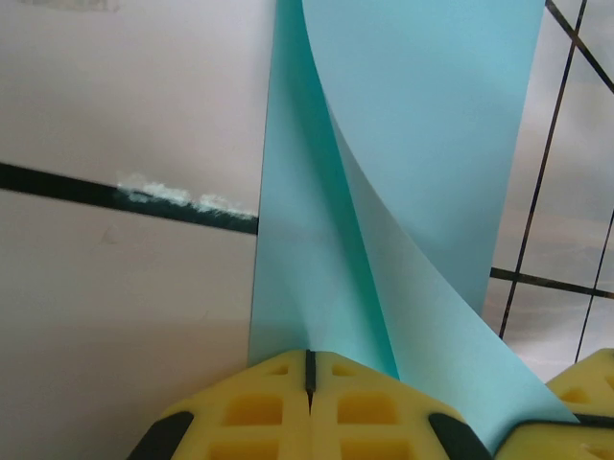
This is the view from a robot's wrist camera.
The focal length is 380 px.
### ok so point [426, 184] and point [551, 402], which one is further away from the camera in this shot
Point [426, 184].

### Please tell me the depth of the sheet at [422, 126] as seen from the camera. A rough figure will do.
About 11 cm.

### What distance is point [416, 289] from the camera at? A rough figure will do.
About 9 cm.

